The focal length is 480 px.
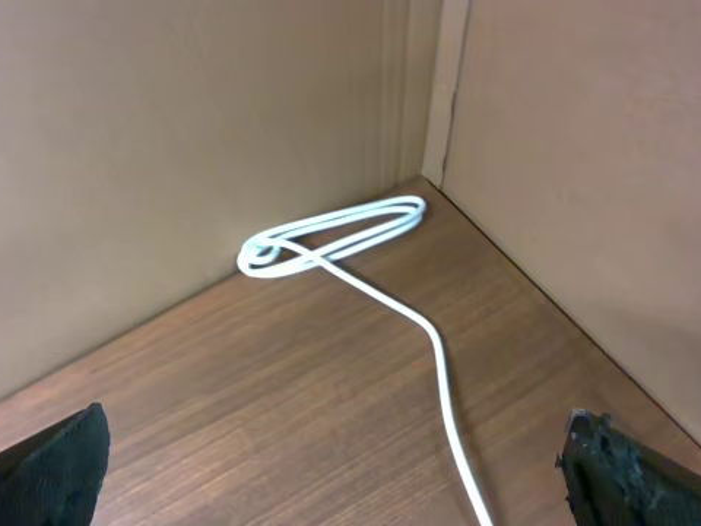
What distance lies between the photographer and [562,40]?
12.98 inches

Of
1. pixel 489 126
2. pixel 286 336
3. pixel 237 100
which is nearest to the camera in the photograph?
pixel 237 100

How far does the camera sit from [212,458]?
0.404 m

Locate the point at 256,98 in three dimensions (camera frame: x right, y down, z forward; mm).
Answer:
(-75, -130, 372)

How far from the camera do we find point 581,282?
429mm

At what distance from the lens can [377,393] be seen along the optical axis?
0.429 metres

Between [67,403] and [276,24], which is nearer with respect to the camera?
[276,24]

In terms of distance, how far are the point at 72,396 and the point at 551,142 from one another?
48.3 cm

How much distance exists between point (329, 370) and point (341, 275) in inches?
3.87

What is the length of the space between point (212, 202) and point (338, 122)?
137 mm

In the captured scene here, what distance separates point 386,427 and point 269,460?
104 millimetres

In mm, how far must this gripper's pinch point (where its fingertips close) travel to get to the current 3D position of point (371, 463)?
331

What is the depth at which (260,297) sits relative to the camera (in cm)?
48.9

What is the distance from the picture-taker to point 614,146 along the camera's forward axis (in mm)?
336

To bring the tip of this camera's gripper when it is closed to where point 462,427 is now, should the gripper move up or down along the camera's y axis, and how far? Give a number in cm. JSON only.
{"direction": "down", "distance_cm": 10.7}

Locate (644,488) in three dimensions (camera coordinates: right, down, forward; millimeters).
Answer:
(44, 34, 72)

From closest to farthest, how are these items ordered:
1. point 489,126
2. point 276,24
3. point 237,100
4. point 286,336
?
point 276,24, point 237,100, point 489,126, point 286,336

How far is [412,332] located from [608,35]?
0.929 ft

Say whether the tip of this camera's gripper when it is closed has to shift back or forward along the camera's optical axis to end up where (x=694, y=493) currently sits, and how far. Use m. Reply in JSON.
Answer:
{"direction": "back", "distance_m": 0.030}

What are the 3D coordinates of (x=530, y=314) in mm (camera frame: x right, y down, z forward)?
(175, 50, 464)

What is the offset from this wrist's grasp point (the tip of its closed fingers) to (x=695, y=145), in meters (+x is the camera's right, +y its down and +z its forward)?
(0.210, -0.105, 0.193)

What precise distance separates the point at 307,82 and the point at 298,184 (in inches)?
4.50

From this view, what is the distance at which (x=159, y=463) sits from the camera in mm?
403

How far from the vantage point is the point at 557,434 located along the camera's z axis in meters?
0.404

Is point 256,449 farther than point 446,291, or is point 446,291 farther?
point 446,291

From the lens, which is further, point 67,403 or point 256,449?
point 67,403

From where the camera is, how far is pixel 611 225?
37.1cm
